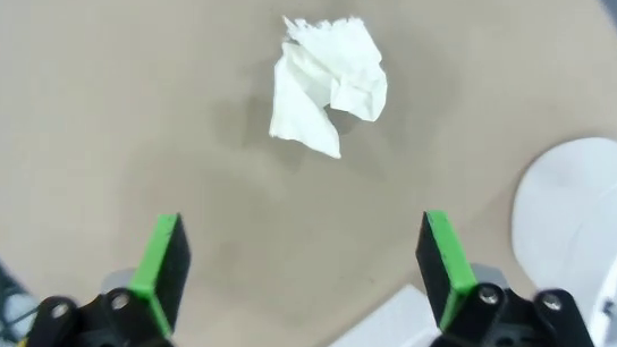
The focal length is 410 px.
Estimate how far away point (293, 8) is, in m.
0.280
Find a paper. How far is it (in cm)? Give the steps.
Location: (328, 66)
Edges: (324, 152), (335, 21)
Apparent span = sqrt((335 - 324)^2 + (152 - 21)^2) = 131 px
Physical span: about 8.4 cm
Distance from the camera = focal length * physical span / apparent span = 410 * 8.4 / 131 = 26.3 cm
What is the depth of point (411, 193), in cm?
31.5
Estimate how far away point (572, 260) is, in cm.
22.9
